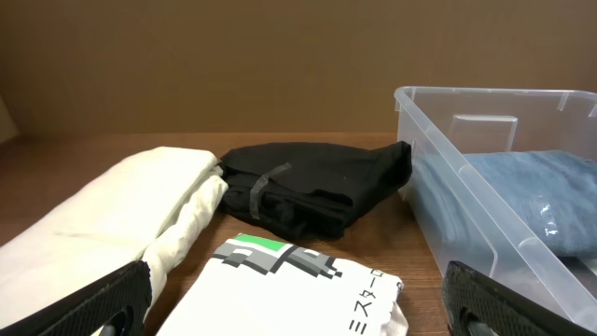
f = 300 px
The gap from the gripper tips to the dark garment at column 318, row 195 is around 9.6 inches.
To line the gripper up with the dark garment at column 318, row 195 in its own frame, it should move 0.8 inches right and 4.1 inches down.
